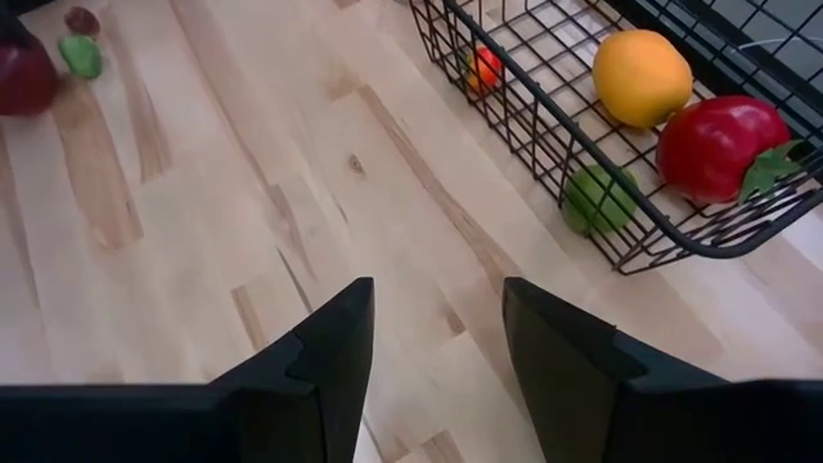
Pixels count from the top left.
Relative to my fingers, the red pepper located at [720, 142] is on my right.
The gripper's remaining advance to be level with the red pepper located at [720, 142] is 156 millimeters.
